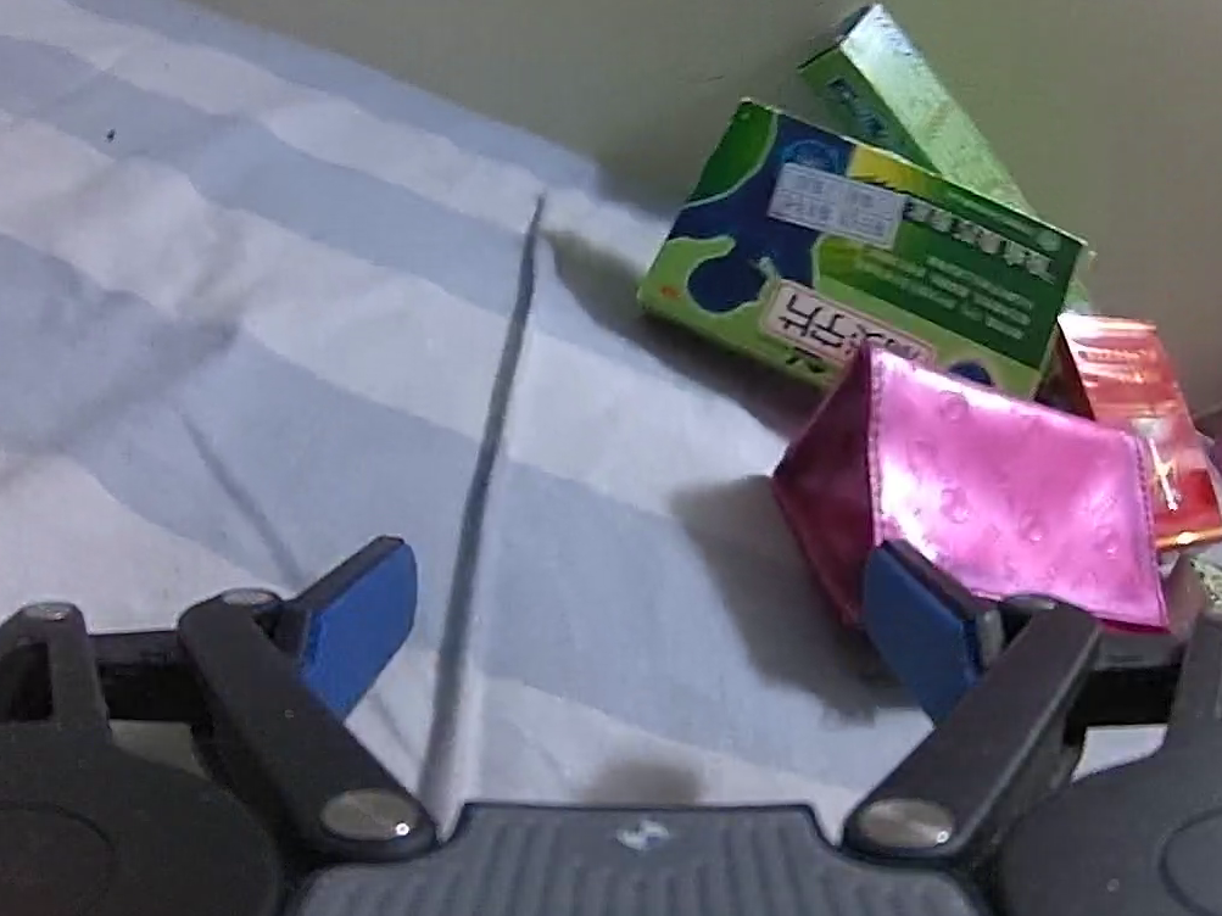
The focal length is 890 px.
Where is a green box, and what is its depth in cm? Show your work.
Location: (812, 243)
Edges: (689, 198), (1049, 353)
Apparent size = √((1049 − 689)² + (353 − 198)²) = 392 px
Real size ≈ 10.9 cm
Depth = focal length × real size ÷ apparent size = 890 × 10.9 ÷ 392 = 24.7 cm
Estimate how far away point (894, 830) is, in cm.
5.7
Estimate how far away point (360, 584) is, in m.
0.109
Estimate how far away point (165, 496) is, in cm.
14.1
